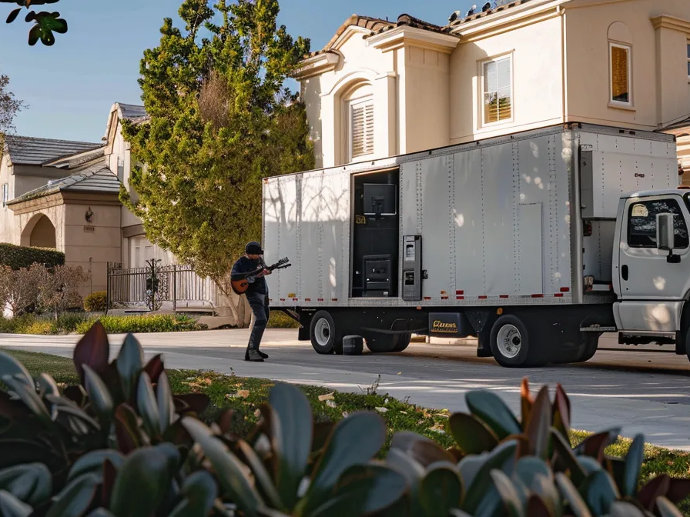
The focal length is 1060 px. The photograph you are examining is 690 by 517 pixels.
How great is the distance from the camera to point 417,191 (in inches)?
678

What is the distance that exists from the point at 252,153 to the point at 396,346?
29.2ft

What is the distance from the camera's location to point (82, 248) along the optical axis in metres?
35.9

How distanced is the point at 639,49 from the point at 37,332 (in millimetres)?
15807

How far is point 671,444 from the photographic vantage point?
7525 millimetres

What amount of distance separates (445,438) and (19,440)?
5.78m

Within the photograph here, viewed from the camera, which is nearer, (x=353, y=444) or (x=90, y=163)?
(x=353, y=444)

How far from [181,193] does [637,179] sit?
13.9 metres

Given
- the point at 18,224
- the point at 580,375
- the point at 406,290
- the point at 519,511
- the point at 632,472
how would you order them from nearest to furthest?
the point at 519,511 → the point at 632,472 → the point at 580,375 → the point at 406,290 → the point at 18,224

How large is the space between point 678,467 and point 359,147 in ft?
65.1

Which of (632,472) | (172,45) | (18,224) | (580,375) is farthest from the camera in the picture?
(18,224)

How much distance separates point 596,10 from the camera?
2182cm

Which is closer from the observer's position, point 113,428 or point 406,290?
point 113,428

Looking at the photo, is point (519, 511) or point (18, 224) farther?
point (18, 224)

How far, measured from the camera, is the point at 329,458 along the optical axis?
1.26 meters

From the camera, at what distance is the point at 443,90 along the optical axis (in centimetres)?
2432

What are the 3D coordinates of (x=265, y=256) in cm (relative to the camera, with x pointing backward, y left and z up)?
(-2063, 154, 4)

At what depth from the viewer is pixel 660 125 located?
22.3 meters

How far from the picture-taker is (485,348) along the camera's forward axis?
16.0 meters

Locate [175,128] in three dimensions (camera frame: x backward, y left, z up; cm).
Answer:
(-2633, 416, 322)

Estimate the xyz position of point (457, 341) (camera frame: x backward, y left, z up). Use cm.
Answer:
(-2226, -236, -174)

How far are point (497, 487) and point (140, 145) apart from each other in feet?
89.0

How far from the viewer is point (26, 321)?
92.2ft
